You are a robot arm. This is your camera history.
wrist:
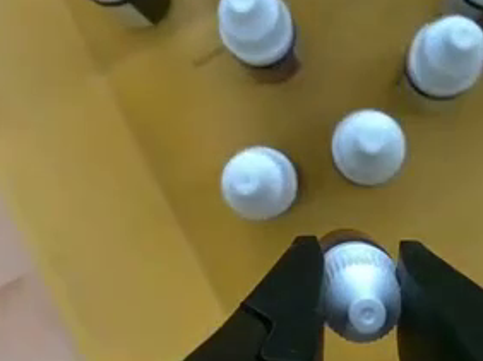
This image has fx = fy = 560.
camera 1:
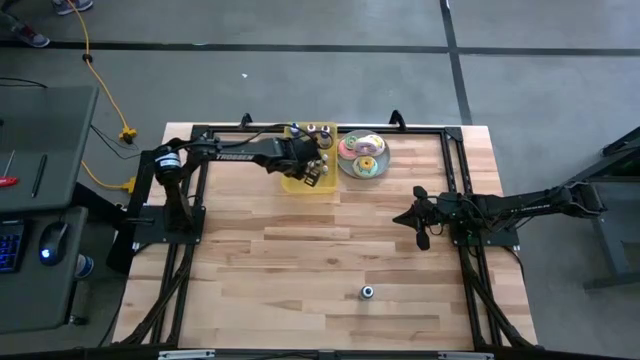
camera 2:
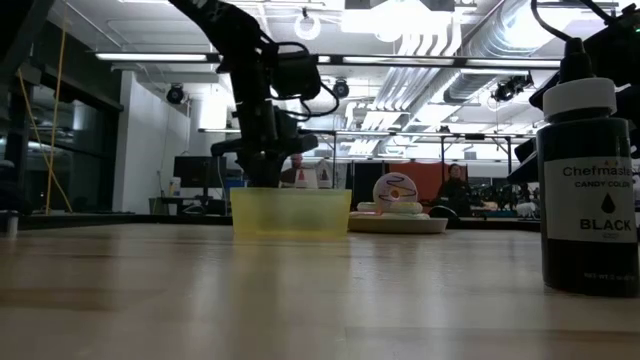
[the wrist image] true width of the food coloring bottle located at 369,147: 18 millimetres.
